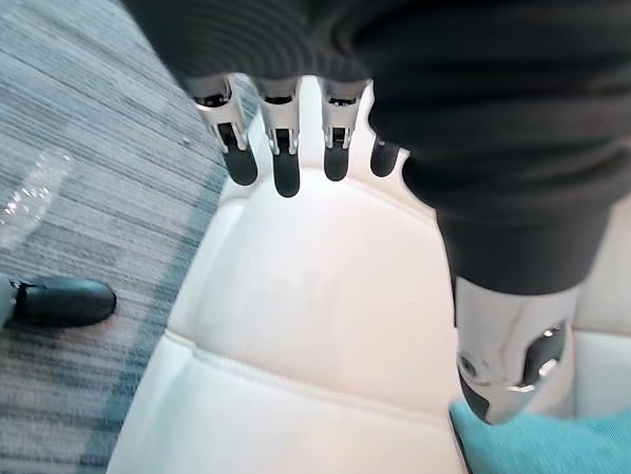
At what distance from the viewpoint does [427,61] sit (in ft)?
0.17

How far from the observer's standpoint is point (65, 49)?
23.25 inches

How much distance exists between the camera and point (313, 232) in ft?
0.97

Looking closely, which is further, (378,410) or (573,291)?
(378,410)

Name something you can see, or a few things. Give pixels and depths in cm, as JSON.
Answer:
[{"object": "blue cushion", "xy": [559, 457], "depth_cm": 27.3}]

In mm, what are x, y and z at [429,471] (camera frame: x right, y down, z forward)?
(97, 198, 257)

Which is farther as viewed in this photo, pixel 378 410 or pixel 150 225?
pixel 150 225

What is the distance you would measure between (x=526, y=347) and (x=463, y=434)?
281mm

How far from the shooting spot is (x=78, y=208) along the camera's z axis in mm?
538

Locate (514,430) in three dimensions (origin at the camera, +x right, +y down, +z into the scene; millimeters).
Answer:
(191, 185, 289)

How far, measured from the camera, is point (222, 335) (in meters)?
0.29

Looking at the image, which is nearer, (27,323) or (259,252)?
(259,252)

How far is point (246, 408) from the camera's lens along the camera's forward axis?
0.25 meters

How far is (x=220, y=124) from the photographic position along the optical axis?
0.14 m

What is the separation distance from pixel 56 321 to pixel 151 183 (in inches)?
10.46

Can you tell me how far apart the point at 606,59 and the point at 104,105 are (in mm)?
722

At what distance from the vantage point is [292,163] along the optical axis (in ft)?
0.55

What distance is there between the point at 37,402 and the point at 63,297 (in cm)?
15.4
